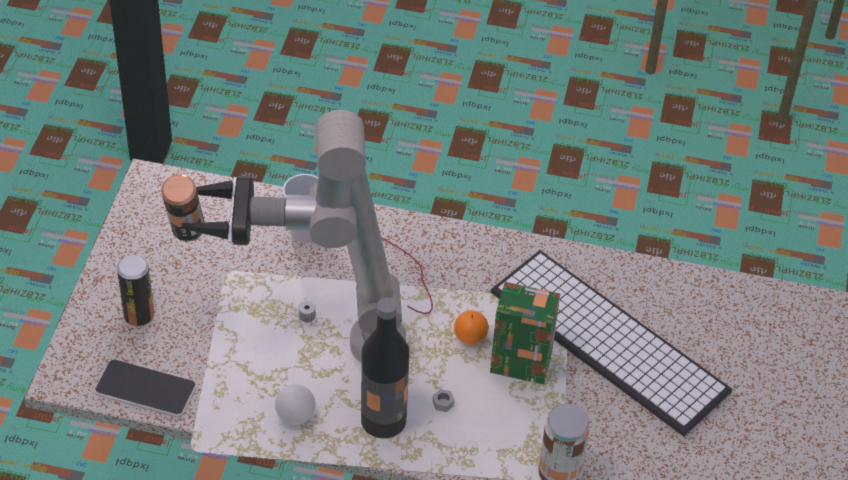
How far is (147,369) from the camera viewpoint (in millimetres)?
3050

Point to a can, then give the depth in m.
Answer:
(135, 290), 3.043 m

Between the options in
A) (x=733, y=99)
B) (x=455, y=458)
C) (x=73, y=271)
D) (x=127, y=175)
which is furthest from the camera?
(x=733, y=99)

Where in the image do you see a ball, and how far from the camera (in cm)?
(295, 404), 294.7 cm

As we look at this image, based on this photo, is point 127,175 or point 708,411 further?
point 127,175

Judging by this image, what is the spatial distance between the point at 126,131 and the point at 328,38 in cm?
69.3

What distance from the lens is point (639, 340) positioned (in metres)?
3.11

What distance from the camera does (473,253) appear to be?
3.25 metres

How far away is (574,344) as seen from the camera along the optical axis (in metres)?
3.11

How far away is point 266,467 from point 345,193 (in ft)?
4.68

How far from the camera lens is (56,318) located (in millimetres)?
4296

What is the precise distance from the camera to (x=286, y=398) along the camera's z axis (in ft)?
9.68

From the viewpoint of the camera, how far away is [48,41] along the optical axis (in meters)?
4.92

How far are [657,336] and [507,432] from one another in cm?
32.9

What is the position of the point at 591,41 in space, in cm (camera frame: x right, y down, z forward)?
(46.1, -54.6, 499.5)

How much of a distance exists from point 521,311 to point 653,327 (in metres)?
0.32

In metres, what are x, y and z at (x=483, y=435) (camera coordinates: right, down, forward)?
(0.098, 0.322, 2.993)

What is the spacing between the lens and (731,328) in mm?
3161

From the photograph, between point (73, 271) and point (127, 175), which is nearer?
point (127, 175)
